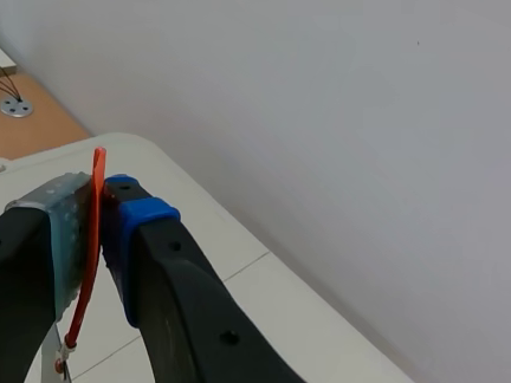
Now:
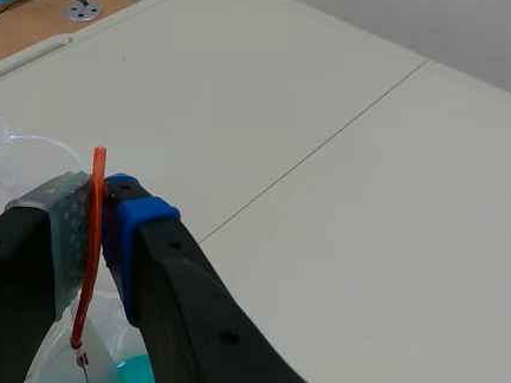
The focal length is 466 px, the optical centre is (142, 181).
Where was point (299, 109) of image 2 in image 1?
hidden
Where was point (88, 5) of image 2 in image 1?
[21, 102]
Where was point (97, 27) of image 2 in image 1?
[31, 160]
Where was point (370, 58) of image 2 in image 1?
[232, 239]
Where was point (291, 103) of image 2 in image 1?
hidden
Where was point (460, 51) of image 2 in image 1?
[300, 236]
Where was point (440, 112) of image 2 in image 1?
[269, 296]
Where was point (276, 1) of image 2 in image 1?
[175, 171]
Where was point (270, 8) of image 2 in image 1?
[169, 177]
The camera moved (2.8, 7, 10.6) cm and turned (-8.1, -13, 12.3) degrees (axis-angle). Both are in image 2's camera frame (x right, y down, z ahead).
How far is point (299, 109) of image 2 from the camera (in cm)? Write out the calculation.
In image 1: hidden, so can't triangulate
Depth by eye ≈ 39.4 cm
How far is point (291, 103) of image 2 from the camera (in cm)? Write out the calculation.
In image 1: hidden, so can't triangulate
Depth by eye ≈ 40.0 cm
